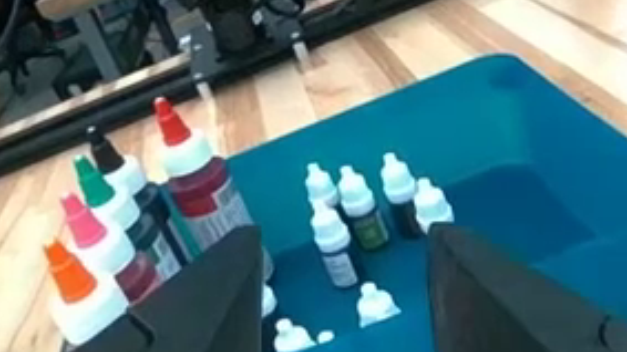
Determine whether point [601, 136] is positioned at a distance of less than 9 inches from the camera. Format: JSON Answer: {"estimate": false}
Determine whether point [189, 315] is positioned at a distance of less than 1.6 inches from the camera. Format: JSON Answer: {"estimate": false}
Determine whether point [213, 65] is positioned at a distance of less than 60 inches from the camera. Format: JSON Answer: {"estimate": true}
Determine whether point [508, 67] is positioned at a distance of less than 35 inches from the camera. Format: JSON Answer: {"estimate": true}
Determine whether point [335, 313] is positioned at a distance of less than 7 inches from the camera. Format: JSON Answer: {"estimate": false}
Determine whether point [464, 315] is positioned at a distance of less than 4.9 inches from the camera. Format: JSON Answer: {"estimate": true}
the camera and point [233, 173] more than 30 inches apart? Format: JSON Answer: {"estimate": false}
